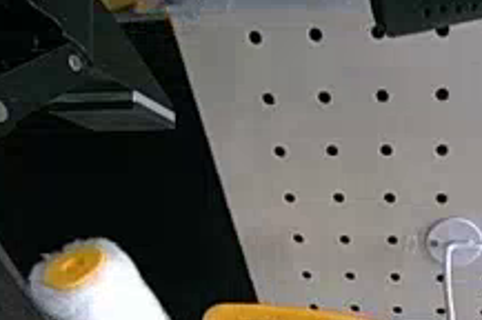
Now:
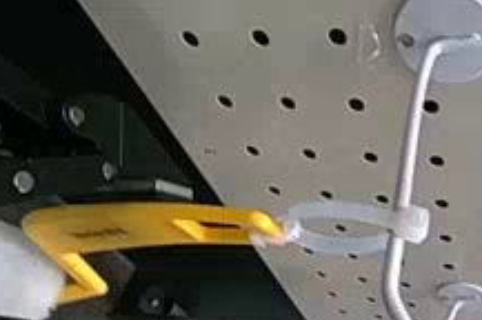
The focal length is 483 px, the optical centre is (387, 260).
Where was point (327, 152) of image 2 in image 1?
[368, 306]
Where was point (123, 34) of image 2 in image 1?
[253, 235]
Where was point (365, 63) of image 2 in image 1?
[407, 255]
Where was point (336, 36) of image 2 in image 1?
[391, 240]
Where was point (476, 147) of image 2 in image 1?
[467, 302]
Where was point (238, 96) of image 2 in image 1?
[316, 272]
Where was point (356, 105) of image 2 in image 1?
[394, 277]
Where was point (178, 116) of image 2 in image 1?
[267, 284]
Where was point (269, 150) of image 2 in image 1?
[327, 305]
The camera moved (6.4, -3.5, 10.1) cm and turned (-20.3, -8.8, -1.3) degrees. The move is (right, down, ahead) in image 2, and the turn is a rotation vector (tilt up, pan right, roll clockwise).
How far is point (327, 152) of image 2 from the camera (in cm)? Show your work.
Same point in image 1: (368, 306)
Lens distortion: small
Without the rotation = (368, 306) rotated by (20.3, 8.8, 1.3) degrees = (445, 132)
Parallax in x = 445 - 327 = 118 px
Pixels from centre = 445 - 387 = 58 px
Depth = (focal length * move right - pixels from centre * move ahead) / parallax = (483 * 6.4 - 58 * 10.1) / 118 = (3091.2 - 585.8) / 118 = 2505.4 / 118 = 21.2 cm
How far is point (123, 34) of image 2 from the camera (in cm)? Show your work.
Same point in image 1: (253, 235)
Lens distortion: small
Without the rotation = (253, 235) rotated by (20.3, 8.8, 1.3) degrees = (326, 53)
Parallax in x = 326 - 123 = 203 px
Pixels from centre = 326 - 387 = -61 px
Depth = (focal length * move right - pixels from centre * move ahead) / parallax = (483 * 6.4 - (-61) * 10.1) / 203 = (3091.2 - (-616.1)) / 203 = 3707.3 / 203 = 18.3 cm
